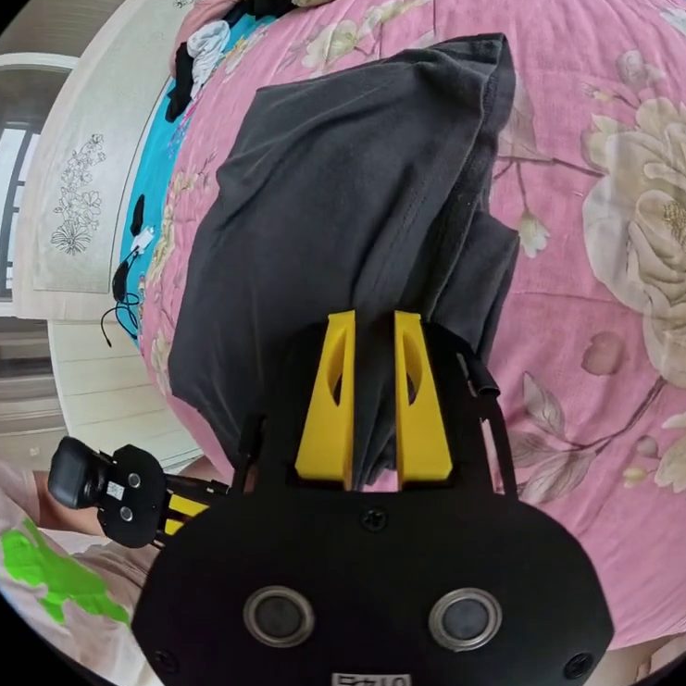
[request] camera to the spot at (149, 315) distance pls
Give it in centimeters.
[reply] I'd estimate 46.9 cm.
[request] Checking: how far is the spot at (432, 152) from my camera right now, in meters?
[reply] I'd say 0.131 m.
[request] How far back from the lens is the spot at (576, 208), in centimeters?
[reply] It's about 9.6 cm away.
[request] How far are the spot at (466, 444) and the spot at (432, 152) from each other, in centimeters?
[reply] Somewhere around 16.5 cm.
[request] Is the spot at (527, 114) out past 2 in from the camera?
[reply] yep
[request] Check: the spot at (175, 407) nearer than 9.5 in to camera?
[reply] nope
